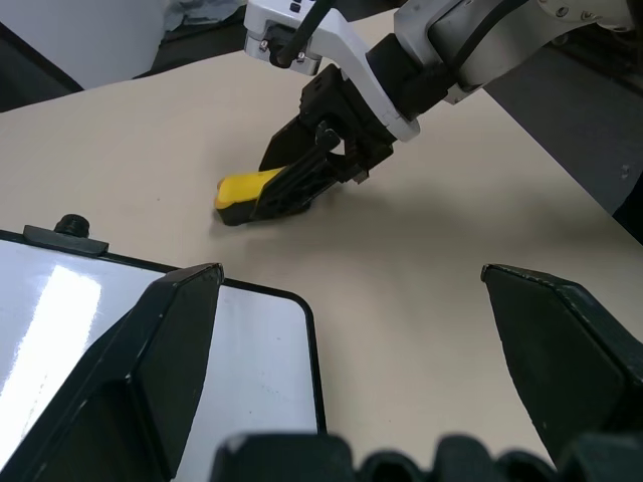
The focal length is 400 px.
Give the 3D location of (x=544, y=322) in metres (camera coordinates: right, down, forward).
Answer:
(0.044, 0.016, 0.078)

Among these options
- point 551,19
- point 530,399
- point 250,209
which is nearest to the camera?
point 530,399

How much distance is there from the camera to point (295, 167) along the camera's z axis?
24.6cm

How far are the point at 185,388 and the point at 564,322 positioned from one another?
0.235 ft

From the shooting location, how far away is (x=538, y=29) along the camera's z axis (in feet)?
0.64

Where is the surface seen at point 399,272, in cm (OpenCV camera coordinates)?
(4.9, 1.9, 25.0)

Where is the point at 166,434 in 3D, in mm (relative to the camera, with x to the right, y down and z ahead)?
(-26, 33, 67)

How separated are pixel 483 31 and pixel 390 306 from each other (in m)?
0.15

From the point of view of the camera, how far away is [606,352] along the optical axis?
0.203 feet

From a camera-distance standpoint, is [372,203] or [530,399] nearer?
[530,399]

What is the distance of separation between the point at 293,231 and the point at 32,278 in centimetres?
16.1

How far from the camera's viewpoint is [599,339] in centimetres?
6.4

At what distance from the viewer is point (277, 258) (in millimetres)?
276

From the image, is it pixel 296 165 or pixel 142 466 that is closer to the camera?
pixel 142 466

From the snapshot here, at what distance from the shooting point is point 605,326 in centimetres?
6.6

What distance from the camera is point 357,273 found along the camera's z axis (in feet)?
0.84

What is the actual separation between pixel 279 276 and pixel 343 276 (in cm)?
4.3

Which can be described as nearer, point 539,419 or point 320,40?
point 539,419

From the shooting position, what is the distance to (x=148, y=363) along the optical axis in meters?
0.06

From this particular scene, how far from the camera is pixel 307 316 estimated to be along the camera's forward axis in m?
0.22

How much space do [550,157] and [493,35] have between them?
0.13 metres

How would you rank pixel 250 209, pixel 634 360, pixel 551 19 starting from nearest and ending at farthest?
1. pixel 634 360
2. pixel 551 19
3. pixel 250 209
